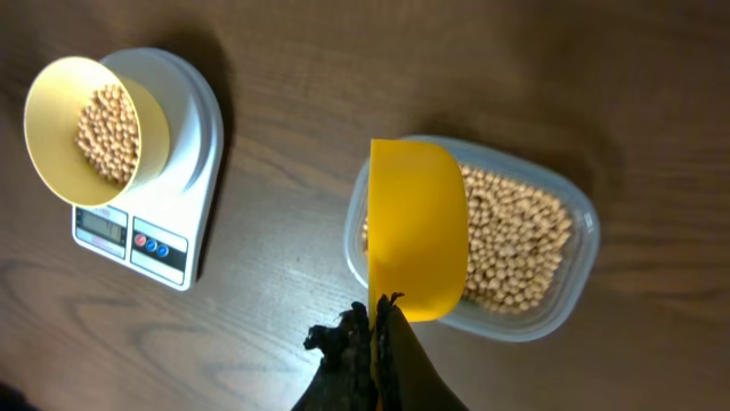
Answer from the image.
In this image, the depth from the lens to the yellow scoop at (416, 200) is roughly 11.9 centimeters.
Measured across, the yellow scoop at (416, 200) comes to 3.3 centimeters.
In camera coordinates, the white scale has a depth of 36.9 centimeters.
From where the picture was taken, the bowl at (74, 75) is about 30.6 centimeters away.
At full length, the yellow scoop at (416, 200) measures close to 6.1 centimeters.
